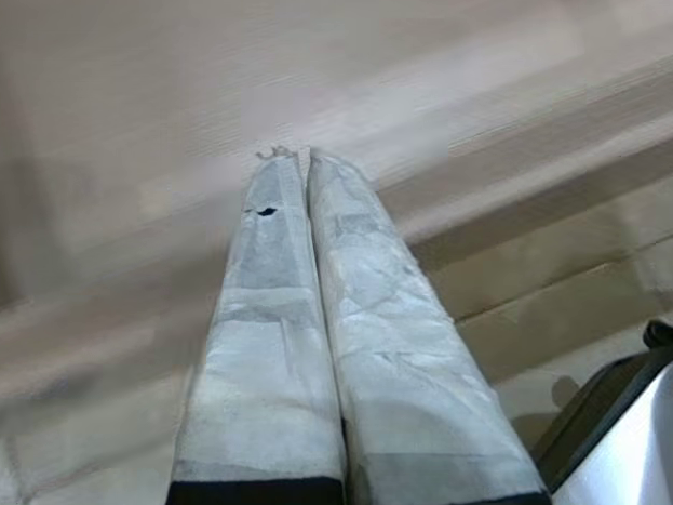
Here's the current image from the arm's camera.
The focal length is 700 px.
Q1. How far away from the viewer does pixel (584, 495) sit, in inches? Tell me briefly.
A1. Approximately 15.5 inches.

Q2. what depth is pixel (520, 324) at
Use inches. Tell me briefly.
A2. It's roughly 25.8 inches from the lens.

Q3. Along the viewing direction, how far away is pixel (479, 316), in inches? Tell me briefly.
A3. The camera is 25.7 inches from pixel (479, 316).

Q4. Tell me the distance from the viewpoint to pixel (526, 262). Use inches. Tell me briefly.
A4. Its depth is about 26.3 inches.

